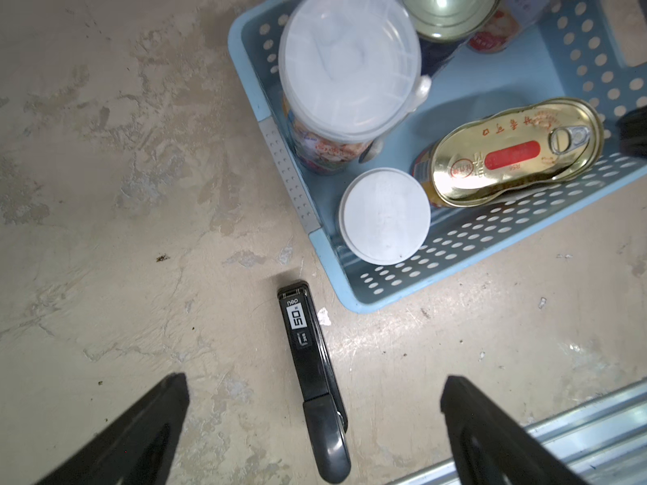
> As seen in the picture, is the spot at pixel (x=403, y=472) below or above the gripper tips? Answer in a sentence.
In the picture, the spot at pixel (x=403, y=472) is below the gripper tips.
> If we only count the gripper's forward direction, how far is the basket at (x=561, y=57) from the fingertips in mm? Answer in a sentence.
The forward distance from the fingertips along the gripper's pointing direction to the basket at (x=561, y=57) is 239 millimetres.
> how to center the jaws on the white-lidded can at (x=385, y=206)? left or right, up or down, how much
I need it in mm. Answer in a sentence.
To aim the arm at the white-lidded can at (x=385, y=206), jog it 47 millimetres right and 19 millimetres up.
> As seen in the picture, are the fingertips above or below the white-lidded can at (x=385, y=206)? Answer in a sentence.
The fingertips appear below the white-lidded can at (x=385, y=206) in the picture.
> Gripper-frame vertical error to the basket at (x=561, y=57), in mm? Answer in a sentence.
The up/down move of the end effector in its own frame that lines it up with the basket at (x=561, y=57) is 113 millimetres up.
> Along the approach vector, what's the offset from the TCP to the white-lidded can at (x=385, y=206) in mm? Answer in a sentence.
To be level with the white-lidded can at (x=385, y=206), the gripper must still advance 118 millimetres.
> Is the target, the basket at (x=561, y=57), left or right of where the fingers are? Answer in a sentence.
In the photo, the basket at (x=561, y=57) is found to the right of the gripper.
